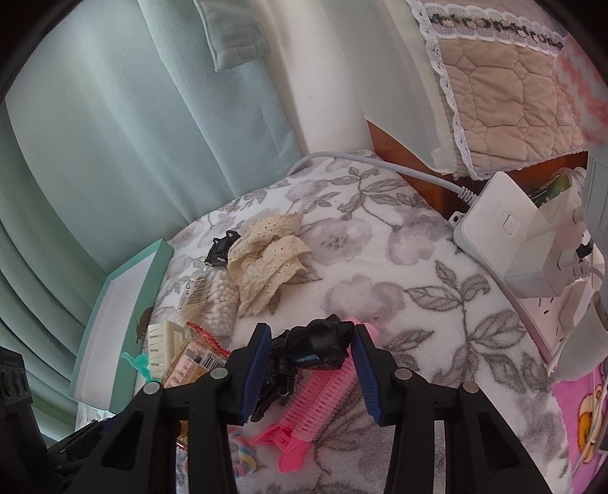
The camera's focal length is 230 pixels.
Prompt: Compared to the surface at <250, 446>, how much farther from the lens is the surface at <274, 75>? [cm] Just the number.
Response: 12.7

Prompt: Can you tell how far the surface at <313, 435> is from the camera? [cm] Just the number.
Response: 11.1

Prompt: camera to the surface at <354, 268> distance pls
[cm] Just the number.
Response: 19.6

Prompt: Tell me the distance from the viewpoint to the surface at <326, 379>. [cm] Just the number.
Response: 12.7

Prompt: Camera-to-surface at <213, 206> range? [cm] Just the number.
Response: 37.7

